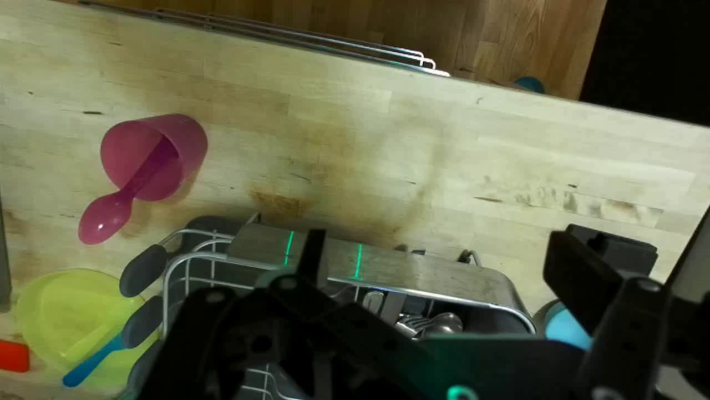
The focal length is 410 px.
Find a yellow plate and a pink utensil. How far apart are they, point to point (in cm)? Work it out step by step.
Yellow plate: at (72, 310), depth ≈ 55.0 cm
Pink utensil: at (153, 148), depth ≈ 41.0 cm
Difference in the image plane ≈ 26.9 cm
Depth difference = 55.0 - 41.0 = 14.0 cm
Distance = sqrt(difference in the image plane^2 + depth difference^2) = sqrt(26.9^2 + 14.0^2) = 30.3 cm
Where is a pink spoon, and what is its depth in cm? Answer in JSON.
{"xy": [107, 214], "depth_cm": 35.8}
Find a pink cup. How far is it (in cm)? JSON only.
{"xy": [129, 142], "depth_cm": 38.3}
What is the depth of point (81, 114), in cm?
44.3
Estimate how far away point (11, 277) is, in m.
0.535
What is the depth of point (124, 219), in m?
0.365
